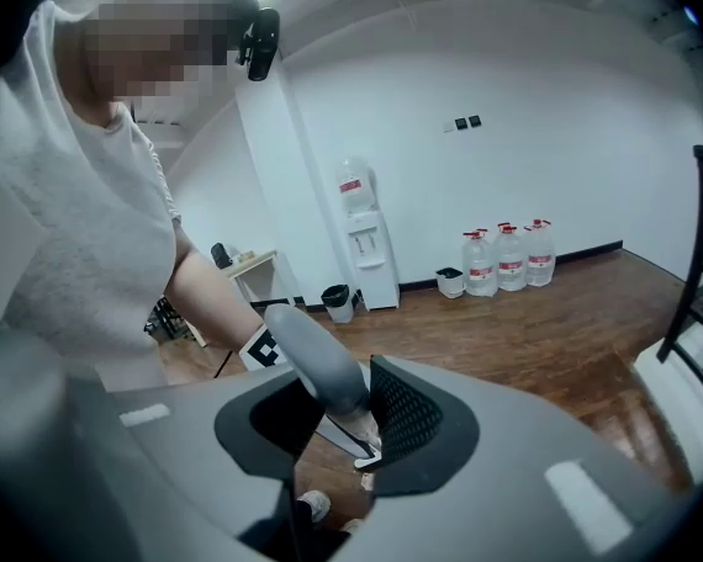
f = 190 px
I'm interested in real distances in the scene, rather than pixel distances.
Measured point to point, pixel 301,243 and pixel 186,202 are 2.3 m apart.
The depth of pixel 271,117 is 1.2 m.
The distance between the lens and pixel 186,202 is 2.2 m.
